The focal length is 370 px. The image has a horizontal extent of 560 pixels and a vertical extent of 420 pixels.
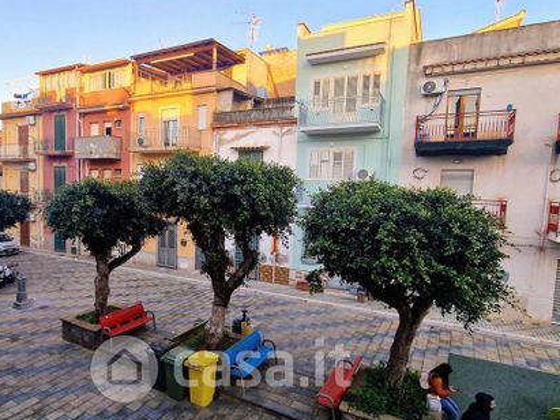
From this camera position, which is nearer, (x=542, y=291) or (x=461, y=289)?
(x=461, y=289)

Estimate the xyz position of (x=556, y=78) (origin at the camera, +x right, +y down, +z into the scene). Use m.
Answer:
(9.09, -4.39, 14.32)

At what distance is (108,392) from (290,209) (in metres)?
5.44

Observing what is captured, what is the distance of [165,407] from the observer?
22.4 ft

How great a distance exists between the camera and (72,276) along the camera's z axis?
55.6ft

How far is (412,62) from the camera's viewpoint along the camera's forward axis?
15899mm

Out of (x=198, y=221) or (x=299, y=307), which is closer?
(x=198, y=221)

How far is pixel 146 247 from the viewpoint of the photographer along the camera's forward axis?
20698 millimetres

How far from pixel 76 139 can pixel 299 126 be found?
13965 millimetres

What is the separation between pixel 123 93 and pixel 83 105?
325cm

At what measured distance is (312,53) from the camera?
16.9m

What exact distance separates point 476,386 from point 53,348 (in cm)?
1021

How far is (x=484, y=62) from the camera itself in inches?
589

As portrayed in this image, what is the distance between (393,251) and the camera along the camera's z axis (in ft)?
20.0

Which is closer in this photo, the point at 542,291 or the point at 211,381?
the point at 211,381

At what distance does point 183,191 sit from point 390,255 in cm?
397

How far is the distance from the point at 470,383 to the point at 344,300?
6.39 m

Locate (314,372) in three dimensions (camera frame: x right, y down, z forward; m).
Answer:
(0.72, 3.75, 8.64)

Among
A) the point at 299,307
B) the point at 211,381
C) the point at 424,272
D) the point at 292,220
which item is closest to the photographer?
the point at 424,272

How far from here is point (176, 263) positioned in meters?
20.2

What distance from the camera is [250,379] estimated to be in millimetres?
7834

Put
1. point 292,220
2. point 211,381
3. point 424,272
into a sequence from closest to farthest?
point 424,272 → point 211,381 → point 292,220

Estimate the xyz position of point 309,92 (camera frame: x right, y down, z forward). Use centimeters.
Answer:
(120, -532, 1745)
